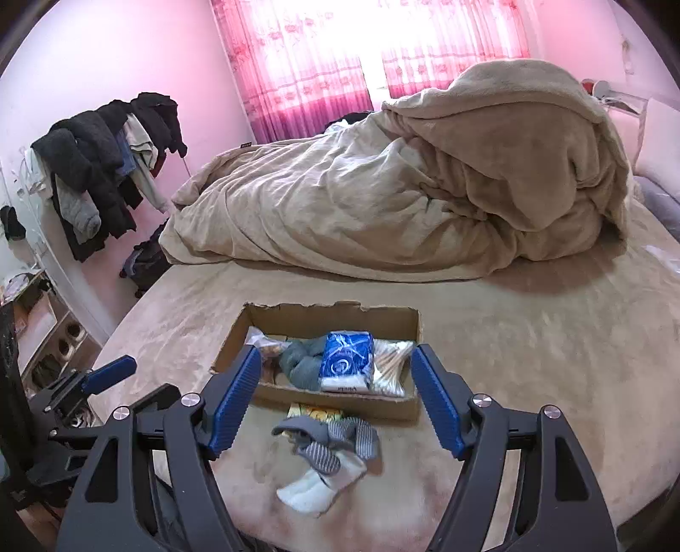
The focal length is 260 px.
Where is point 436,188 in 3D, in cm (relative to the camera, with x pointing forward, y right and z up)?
(41.3, 17.4, 15.8)

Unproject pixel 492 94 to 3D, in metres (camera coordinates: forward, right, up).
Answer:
(0.210, 0.184, 0.218)

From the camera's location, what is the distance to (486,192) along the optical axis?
356mm

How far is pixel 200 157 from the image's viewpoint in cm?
197.1

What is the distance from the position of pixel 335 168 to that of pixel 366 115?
2.901ft

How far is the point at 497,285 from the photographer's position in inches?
15.39

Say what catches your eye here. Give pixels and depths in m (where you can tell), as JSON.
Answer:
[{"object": "blue tissue pack", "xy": [347, 359], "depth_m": 0.284}, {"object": "cardboard box", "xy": [238, 336], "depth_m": 0.358}, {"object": "grey-and-white striped sock", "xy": [327, 459], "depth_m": 0.178}, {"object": "cotton swab pack", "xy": [389, 365], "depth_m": 0.289}, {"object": "rumpled beige duvet", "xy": [404, 178], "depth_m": 0.393}, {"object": "rack", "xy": [106, 161]}]

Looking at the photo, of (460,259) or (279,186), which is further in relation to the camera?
(279,186)

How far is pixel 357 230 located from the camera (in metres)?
0.434

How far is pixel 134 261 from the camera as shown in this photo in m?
1.345

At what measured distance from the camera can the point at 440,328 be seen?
36.0 cm

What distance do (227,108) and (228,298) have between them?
2.687 m

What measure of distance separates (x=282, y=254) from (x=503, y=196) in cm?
43.6

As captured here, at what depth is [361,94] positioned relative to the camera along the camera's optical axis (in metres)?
2.130

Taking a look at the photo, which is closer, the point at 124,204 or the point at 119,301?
the point at 124,204

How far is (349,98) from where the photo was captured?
85.62 inches

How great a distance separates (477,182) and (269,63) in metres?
2.879
